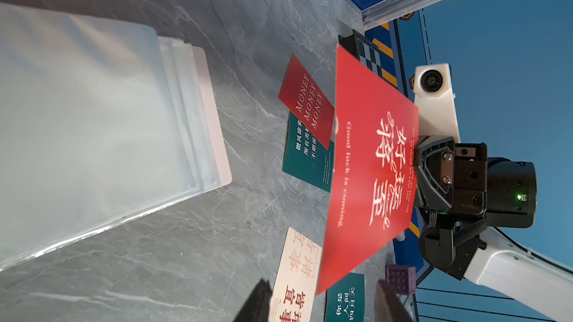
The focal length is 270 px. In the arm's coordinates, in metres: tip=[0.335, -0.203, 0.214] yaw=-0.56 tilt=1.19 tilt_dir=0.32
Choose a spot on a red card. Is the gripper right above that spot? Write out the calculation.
Red card: pixel (377, 135)
Going straight down, the gripper lands at: (93, 267)
Gap right in the picture ≈ 0.038 m
Gap up in the picture ≈ 0.067 m
Picture right, in the arm's axes = (cos(yaw), sin(yaw)) = (cos(-0.56), sin(-0.56)) = (0.847, -0.531)
Picture up, in the arm's axes = (-sin(yaw), cos(yaw)) = (0.531, 0.847)
Move = gap right · picture right + gap up · picture up = 0.038 · (0.847, -0.531) + 0.067 · (0.531, 0.847) = (0.068, 0.037) m
Goal = tip + move = (0.335, -0.203) + (0.068, 0.037) = (0.403, -0.166) m
Distance to move = √(0.068² + 0.037²) = 0.077 m
Lined up (within 0.02 m)? 0.077 ≥ 0.02, so no
